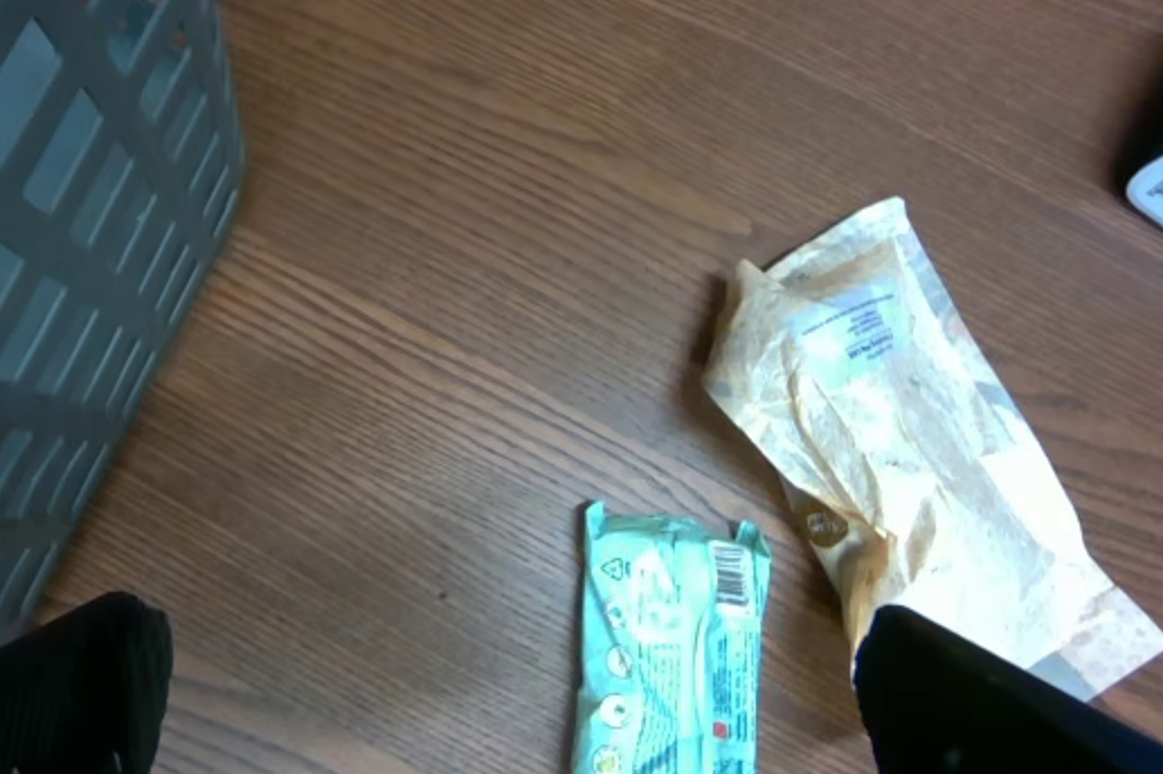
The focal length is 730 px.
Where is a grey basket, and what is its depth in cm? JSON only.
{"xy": [14, 154], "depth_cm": 14.1}
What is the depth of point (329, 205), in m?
0.332
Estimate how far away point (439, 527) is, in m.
0.311
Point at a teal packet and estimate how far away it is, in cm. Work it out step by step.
Location: (673, 595)
Edges: (584, 642), (759, 650)
Span in pixels = √((759 - 584)² + (650 - 642)²) = 175 px
Physical span ≈ 7.0 cm
Distance from the camera = focal length × physical span / span in pixels = 730 × 7.0 / 175 = 29.2 cm
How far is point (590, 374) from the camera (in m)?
0.331
